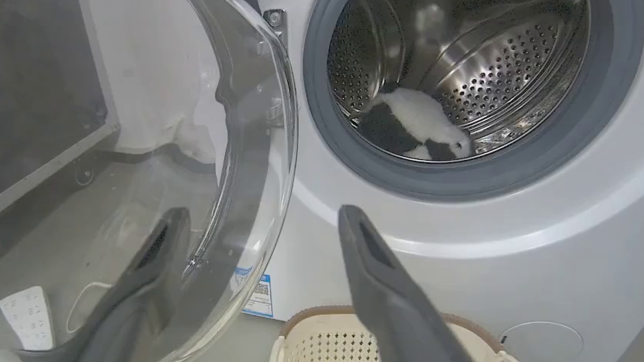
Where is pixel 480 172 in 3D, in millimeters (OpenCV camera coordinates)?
(198, -10, 504)

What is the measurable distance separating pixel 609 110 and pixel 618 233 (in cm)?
15.0

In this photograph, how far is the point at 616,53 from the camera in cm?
39.8

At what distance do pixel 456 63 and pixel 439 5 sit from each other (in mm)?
115

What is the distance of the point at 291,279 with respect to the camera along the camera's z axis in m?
0.610

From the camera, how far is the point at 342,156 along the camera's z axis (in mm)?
508

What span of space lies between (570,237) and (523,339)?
19.4cm

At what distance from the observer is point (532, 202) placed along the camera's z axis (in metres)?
0.491

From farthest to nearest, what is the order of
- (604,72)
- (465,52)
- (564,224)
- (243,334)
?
(465,52) > (243,334) > (564,224) > (604,72)

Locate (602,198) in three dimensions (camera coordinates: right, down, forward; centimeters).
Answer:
(32.3, 2.1, 47.0)

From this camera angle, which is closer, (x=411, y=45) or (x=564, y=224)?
(x=564, y=224)

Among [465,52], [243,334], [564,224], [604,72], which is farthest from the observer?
[465,52]

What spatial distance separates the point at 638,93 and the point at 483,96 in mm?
382

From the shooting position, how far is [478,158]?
528 millimetres

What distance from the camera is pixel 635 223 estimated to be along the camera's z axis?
461 millimetres

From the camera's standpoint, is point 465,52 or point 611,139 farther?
point 465,52

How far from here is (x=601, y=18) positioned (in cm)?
39.9

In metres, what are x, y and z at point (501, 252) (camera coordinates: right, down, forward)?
(0.230, 0.095, 0.515)

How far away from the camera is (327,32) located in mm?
430

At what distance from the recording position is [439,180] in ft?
1.684

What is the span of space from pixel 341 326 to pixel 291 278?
0.110 m

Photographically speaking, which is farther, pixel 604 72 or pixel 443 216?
pixel 443 216

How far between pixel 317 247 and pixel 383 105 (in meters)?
0.280
